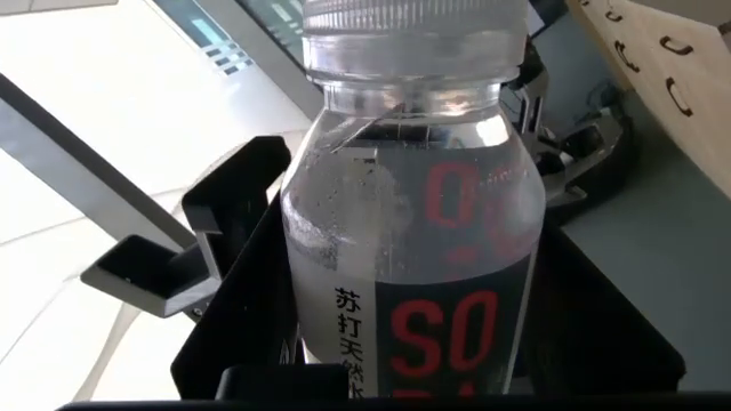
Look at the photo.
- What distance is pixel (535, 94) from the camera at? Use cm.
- approximately 144.0cm
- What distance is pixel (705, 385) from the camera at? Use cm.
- approximately 95.1cm
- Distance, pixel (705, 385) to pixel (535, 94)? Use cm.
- approximately 104.3cm
